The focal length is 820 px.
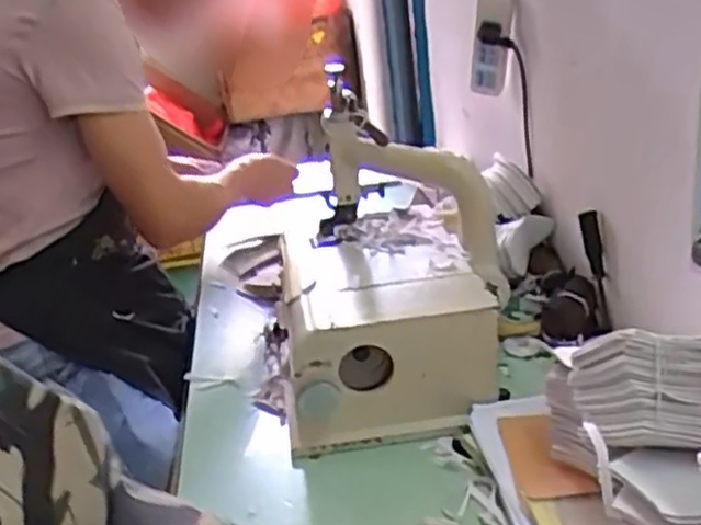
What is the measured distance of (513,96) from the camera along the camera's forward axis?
4.208 feet

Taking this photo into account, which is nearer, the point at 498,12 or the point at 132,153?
the point at 132,153

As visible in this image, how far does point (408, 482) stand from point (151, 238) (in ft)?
1.515

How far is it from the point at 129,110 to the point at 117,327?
0.285 metres

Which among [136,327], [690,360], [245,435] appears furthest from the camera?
[136,327]

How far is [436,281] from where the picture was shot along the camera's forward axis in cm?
91.2

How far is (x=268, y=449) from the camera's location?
0.920 m

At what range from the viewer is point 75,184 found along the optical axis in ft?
3.360

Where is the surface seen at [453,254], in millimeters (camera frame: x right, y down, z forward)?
(121, -9, 956)

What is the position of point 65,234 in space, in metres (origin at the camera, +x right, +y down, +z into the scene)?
(-0.368, -0.037, 1.058)

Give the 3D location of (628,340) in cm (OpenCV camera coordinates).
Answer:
(21.8, 6.1, 64.0)

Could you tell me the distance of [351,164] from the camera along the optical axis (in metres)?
1.002

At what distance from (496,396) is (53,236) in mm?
586

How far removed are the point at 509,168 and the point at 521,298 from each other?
204 millimetres

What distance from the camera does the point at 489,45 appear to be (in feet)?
3.831

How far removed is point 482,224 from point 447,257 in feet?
0.203

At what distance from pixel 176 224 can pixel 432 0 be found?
2.732ft

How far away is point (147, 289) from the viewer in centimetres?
112.8

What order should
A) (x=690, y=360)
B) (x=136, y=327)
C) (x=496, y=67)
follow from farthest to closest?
(x=496, y=67), (x=136, y=327), (x=690, y=360)

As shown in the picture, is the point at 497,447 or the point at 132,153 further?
the point at 132,153

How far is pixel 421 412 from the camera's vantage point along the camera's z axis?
87.0cm

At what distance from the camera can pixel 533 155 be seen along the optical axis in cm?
137.9

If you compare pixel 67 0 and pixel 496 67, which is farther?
pixel 496 67
